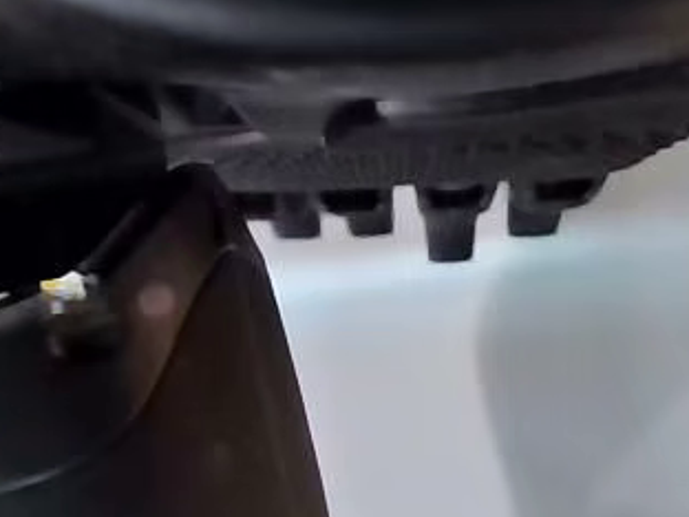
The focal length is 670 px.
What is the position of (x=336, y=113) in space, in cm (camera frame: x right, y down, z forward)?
(-0.1, -1.5, 7.1)

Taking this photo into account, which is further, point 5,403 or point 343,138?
point 343,138

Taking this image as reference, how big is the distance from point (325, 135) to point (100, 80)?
1.02 inches

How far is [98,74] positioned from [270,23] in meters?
0.017

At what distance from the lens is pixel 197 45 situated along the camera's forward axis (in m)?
0.059

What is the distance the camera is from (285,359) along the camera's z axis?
7.9 centimetres

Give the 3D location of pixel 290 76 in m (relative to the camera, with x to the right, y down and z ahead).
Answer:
(-0.005, -0.017, 0.063)

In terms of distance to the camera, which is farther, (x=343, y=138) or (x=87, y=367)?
(x=343, y=138)

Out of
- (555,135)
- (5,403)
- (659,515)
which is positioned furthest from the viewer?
(659,515)

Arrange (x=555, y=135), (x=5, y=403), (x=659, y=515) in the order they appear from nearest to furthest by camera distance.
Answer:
(x=5, y=403), (x=555, y=135), (x=659, y=515)

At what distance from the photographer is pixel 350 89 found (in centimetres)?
6.4

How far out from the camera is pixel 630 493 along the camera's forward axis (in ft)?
0.623

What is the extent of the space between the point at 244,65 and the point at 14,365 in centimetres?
3.3

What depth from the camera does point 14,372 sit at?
0.144 feet

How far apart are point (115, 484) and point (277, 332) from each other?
0.032 meters

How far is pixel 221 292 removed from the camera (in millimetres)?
65

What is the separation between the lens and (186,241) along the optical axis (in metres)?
0.064

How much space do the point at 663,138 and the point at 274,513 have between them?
5.8 cm

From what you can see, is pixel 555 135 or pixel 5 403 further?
pixel 555 135

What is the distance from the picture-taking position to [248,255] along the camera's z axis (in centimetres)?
7.3

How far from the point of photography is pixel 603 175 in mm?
83

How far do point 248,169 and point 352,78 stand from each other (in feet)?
0.117

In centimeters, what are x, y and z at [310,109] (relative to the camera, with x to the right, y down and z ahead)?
(-0.4, -1.6, 7.0)
